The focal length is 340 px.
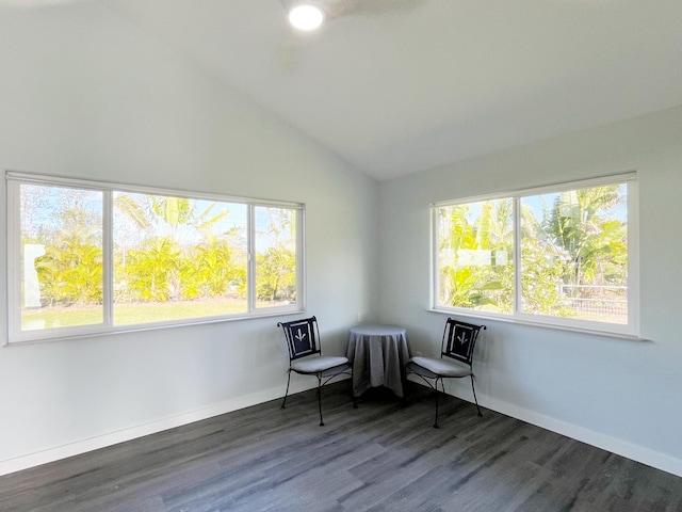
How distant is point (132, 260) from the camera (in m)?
2.83

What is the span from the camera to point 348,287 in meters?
4.12

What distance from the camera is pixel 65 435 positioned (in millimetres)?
2498

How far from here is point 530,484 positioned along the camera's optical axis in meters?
2.18

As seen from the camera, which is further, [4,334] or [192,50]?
[192,50]

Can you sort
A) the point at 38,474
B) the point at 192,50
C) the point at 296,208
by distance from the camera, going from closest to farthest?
1. the point at 38,474
2. the point at 192,50
3. the point at 296,208

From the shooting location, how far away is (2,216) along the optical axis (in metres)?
2.30

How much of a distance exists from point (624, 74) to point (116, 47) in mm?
3628

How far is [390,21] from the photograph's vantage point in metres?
2.21

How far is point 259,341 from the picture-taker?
136 inches

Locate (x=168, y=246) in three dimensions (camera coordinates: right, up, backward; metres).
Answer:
(-1.51, 0.08, -3.01)

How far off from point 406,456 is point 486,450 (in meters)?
0.61

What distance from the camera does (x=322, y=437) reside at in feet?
9.10

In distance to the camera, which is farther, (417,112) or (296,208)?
(296,208)

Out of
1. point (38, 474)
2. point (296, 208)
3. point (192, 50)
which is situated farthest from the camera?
point (296, 208)

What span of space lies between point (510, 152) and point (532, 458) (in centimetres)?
249

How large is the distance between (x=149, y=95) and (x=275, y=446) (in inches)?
118

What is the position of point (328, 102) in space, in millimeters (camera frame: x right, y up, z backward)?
(-112, 1401, -3137)

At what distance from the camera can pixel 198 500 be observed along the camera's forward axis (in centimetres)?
205

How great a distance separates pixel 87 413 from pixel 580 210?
13.6 ft

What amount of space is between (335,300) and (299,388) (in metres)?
1.04

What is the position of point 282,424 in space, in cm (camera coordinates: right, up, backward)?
(-51, -148, -301)

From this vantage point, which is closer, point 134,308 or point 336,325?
point 134,308
